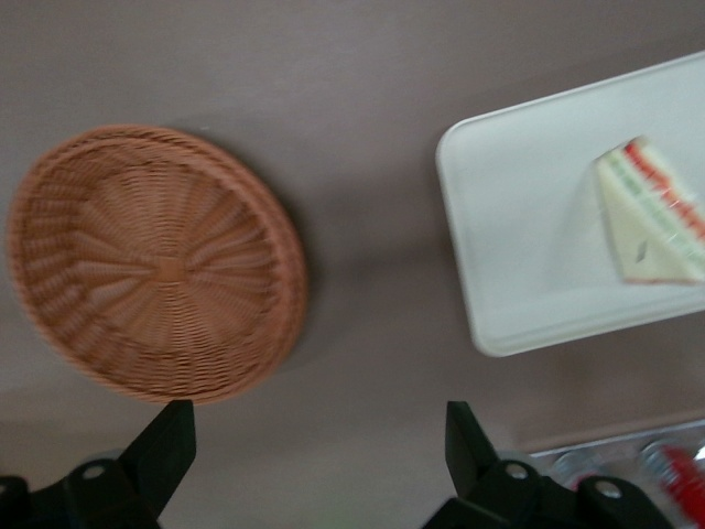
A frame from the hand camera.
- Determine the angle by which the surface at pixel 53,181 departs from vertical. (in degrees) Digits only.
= 30
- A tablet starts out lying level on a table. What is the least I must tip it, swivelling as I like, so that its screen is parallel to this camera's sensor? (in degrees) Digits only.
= 19
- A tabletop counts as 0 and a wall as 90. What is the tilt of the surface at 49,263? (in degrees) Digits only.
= 57
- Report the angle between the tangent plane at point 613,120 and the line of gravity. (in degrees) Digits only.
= 90
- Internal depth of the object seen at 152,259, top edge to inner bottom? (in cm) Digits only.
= 5
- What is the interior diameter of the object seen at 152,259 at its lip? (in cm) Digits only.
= 27
